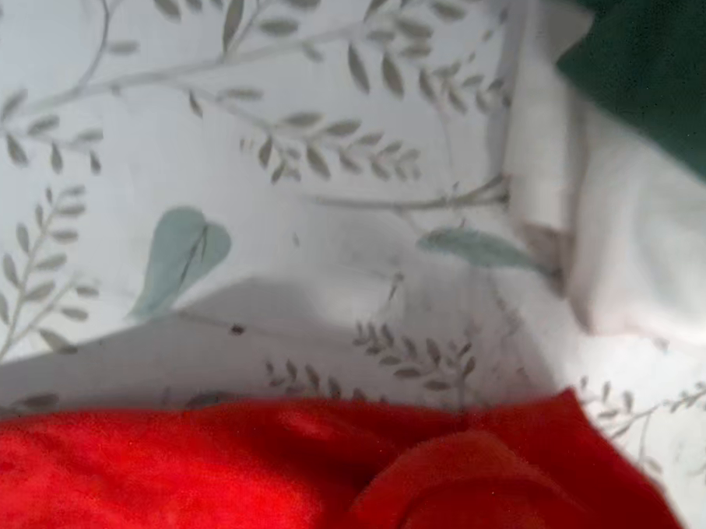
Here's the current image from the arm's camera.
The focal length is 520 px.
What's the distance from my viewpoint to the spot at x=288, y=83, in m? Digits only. 0.139
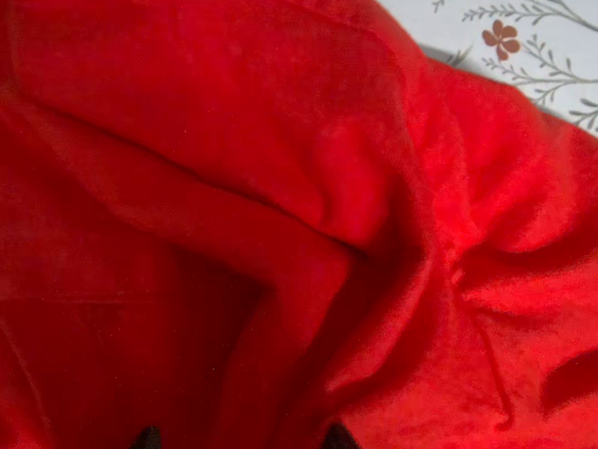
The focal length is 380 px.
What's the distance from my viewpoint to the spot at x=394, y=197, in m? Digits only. 0.105
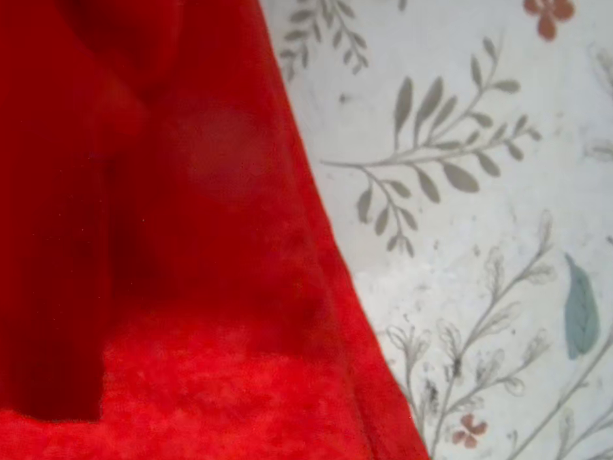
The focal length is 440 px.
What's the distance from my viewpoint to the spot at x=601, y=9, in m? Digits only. 0.160
